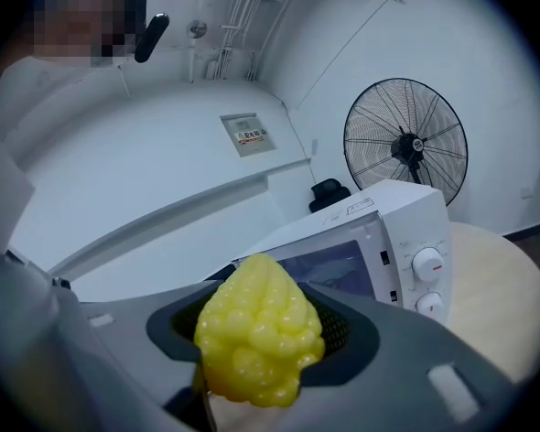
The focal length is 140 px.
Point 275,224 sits 134.9 centimetres from the camera.
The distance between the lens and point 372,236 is 17.2 centimetres.
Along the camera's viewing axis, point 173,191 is 89.6 centimetres out.
